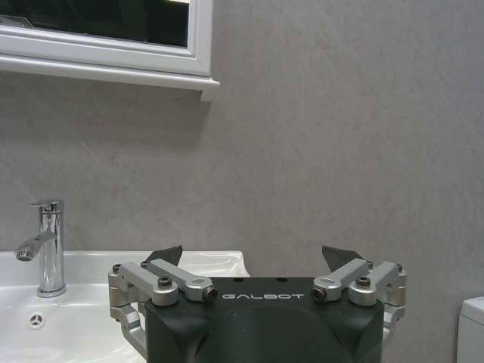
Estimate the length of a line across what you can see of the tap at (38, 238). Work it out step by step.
Actual size ≈ 19.4 cm
Edges: (38, 201), (40, 296)
Apparent size = sqrt((40 - 38)^2 + (296 - 201)^2) = 95 px
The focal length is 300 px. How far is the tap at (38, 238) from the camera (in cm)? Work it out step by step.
Distance = focal length * actual size / apparent size = 300 * 19.4 / 95 = 61.3 cm
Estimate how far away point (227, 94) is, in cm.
73.3
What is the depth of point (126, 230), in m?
0.69
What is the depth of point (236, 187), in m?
0.74
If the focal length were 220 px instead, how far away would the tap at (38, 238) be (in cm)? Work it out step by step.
Distance = focal length * actual size / apparent size = 220 * 19.4 / 95 = 44.9 cm
